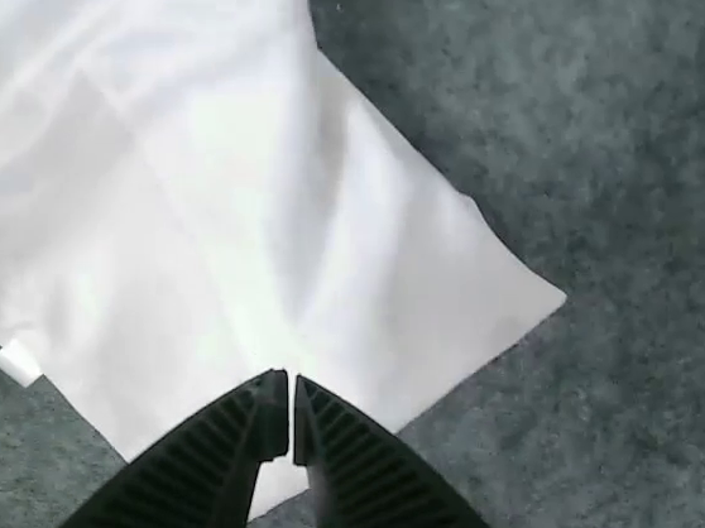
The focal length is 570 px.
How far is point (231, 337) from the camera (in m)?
0.204
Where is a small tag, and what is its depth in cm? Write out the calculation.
Position in the image: (18, 363)
Opposite edges: (2, 347), (34, 380)
Apparent size = sqrt((34 - 2)^2 + (380 - 347)^2) = 46 px
Actual size: about 1.6 cm
Depth = focal length * actual size / apparent size = 570 * 1.6 / 46 = 19.8 cm
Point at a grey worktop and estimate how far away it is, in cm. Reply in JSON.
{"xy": [602, 143], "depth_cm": 17.8}
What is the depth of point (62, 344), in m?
0.204
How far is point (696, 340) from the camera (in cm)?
20.5
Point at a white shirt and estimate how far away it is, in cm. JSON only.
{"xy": [205, 206], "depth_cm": 18.5}
